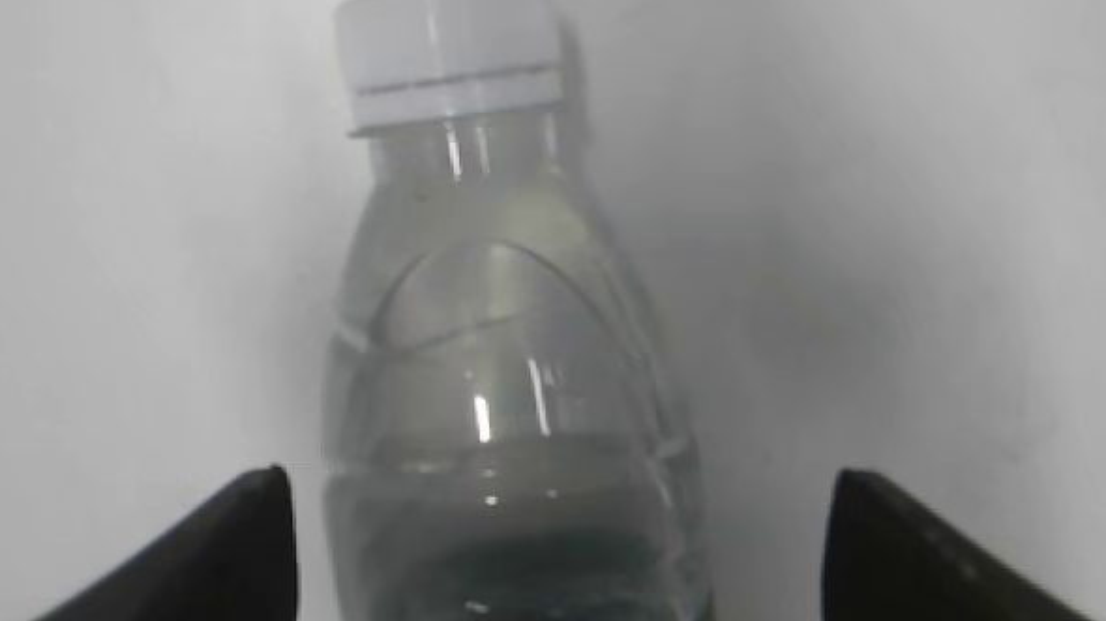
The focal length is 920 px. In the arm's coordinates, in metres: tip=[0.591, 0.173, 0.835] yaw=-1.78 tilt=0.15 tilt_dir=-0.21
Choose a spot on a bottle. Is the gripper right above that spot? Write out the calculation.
Bottle: at (512, 501)
Spot straight below the gripper: (556, 530)
Gap right in the picture: about -0.006 m
Gap up in the picture: about 0.004 m
Picture right, in the arm's axes = (cos(yaw), sin(yaw)) = (cos(-1.78), sin(-1.78)) = (-0.208, -0.978)
Picture up, in the arm's axes = (-sin(yaw), cos(yaw)) = (0.978, -0.208)
Move = gap right * picture right + gap up * picture up = -0.006 * (-0.208, -0.978) + 0.004 * (0.978, -0.208) = (0.005, 0.005) m
Target = tip + move = (0.591, 0.173) + (0.005, 0.005) = (0.596, 0.178) m
Length of the move = sqrt(0.005^2 + 0.005^2) = 0.007 m
Lined up (within 0.02 m)? 0.007 < 0.02, so yes
